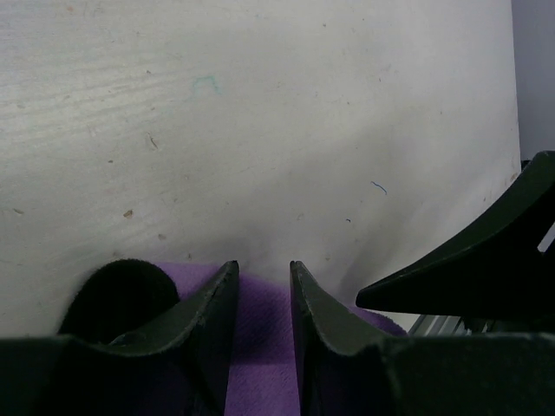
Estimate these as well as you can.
> The purple towel near (x=263, y=373): nearer than 10 cm to the end effector's fingertips?
Yes.
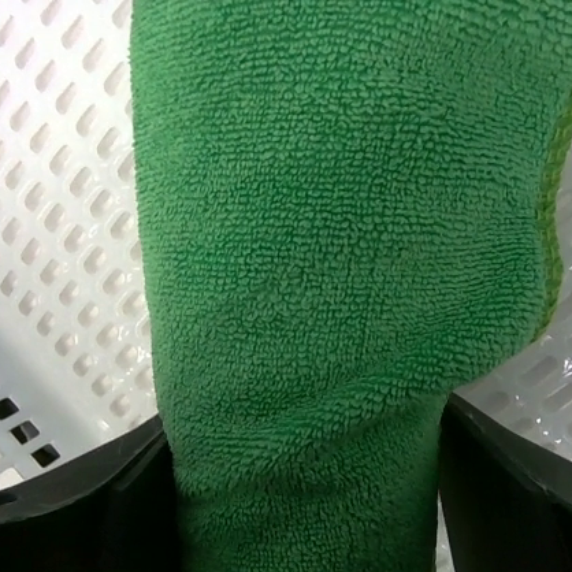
> The white lattice basket near (x=17, y=368): nearer than 31 cm to the end effector's fingertips?
Yes.
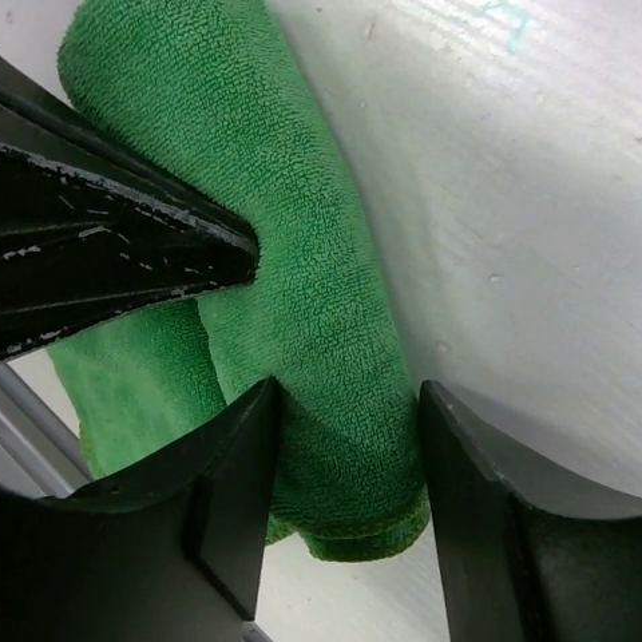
> The bright green towel near (x=193, y=80): nearer than 5 cm to the end effector's fingertips?
No.
